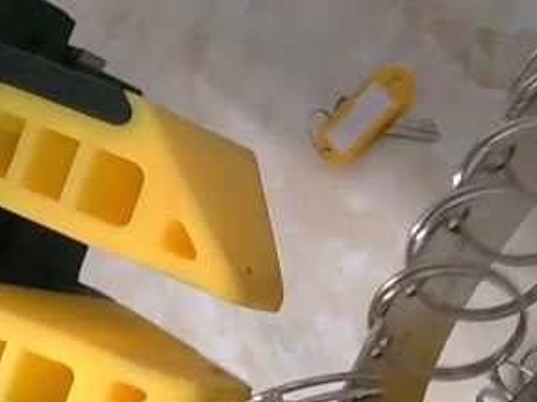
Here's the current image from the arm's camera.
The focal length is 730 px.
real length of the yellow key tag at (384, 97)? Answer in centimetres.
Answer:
4.8 cm or so.
